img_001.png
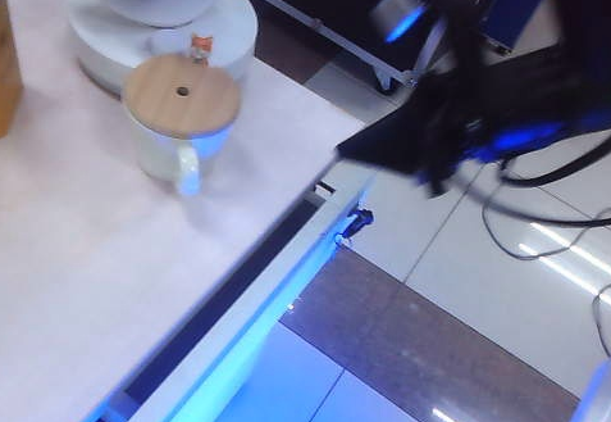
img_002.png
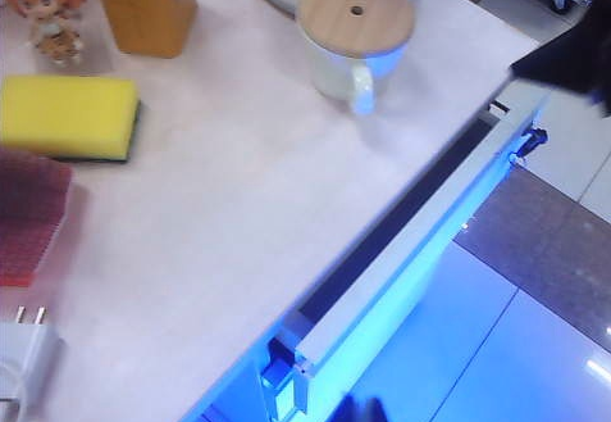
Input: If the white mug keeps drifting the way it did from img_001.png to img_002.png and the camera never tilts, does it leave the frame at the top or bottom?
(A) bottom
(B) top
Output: (B) top
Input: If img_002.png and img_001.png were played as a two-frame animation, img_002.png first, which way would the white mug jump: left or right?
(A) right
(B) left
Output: (B) left
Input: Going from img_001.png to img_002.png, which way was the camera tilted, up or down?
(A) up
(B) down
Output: (B) down
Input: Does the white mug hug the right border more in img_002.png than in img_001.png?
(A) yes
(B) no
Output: (A) yes
